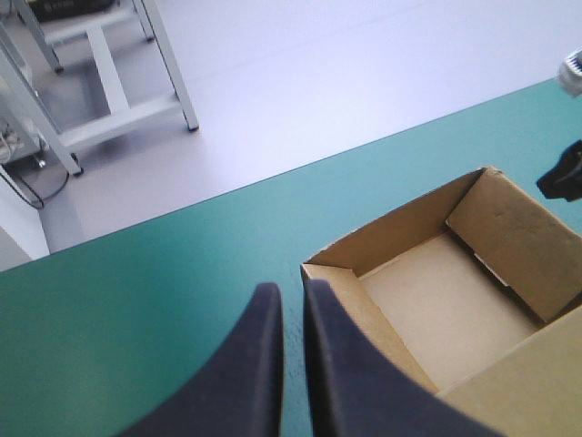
closer one? the box at [436, 299] / pixel [548, 42]
Use a full sentence. If it isn't there, say "skip".

Checking the box at [436, 299] against pixel [548, 42], the one with less depth is the box at [436, 299].

Please tell me the depth of pixel [124, 150] as seen from the camera. I need it in feet. Tell me briefly.

The picture puts pixel [124, 150] at a depth of 6.1 feet.

Identify the one closer to the camera: pixel [141, 85] or pixel [299, 98]. Use a full sentence.

Of pixel [141, 85] and pixel [299, 98], the lower depth value goes to pixel [299, 98].

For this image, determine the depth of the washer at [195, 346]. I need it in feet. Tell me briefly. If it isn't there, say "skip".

skip

